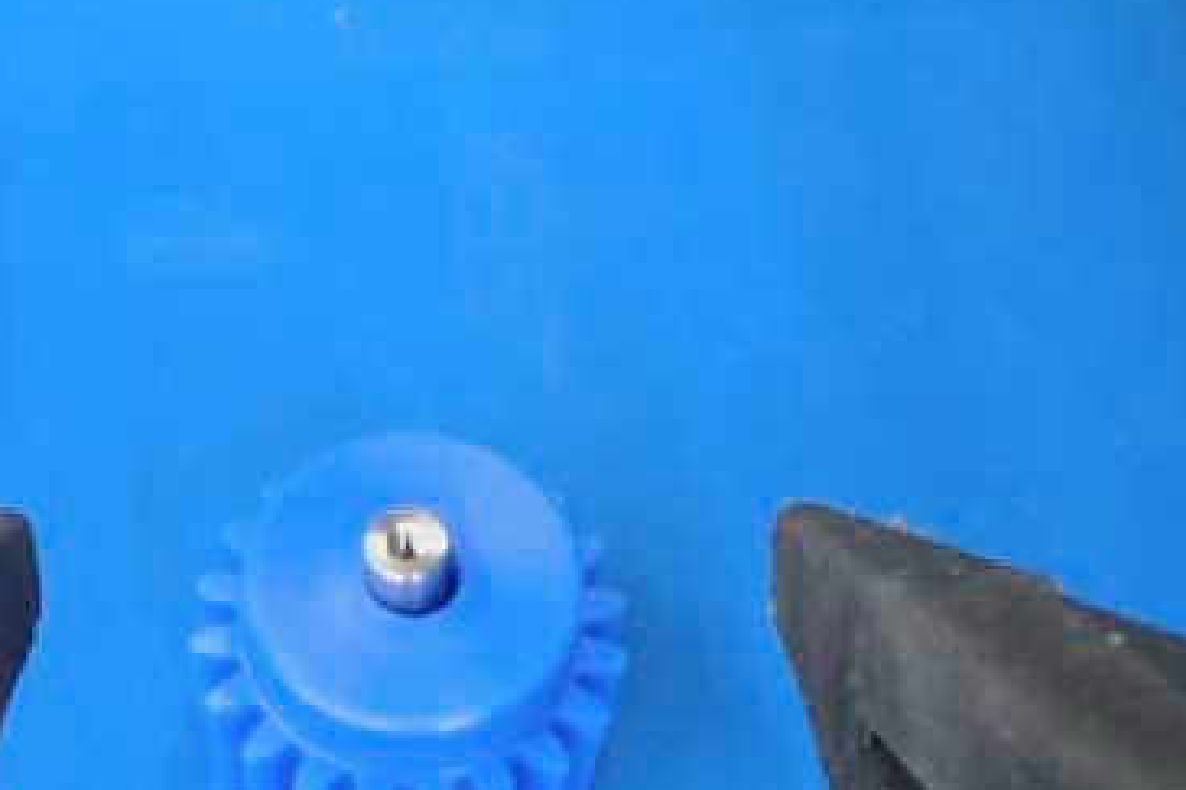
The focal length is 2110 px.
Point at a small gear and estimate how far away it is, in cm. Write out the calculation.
Position in the image: (407, 648)
Opposite edges: (203, 598), (608, 727)
Apparent size = √((608 - 203)² + (727 - 598)²) = 425 px
Physical size ≈ 6.2 cm
Distance = focal length · physical size / apparent size = 2110 · 6.2 / 425 = 30.8 cm
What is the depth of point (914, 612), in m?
0.122
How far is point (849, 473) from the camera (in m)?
0.362
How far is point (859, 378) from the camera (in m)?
0.372
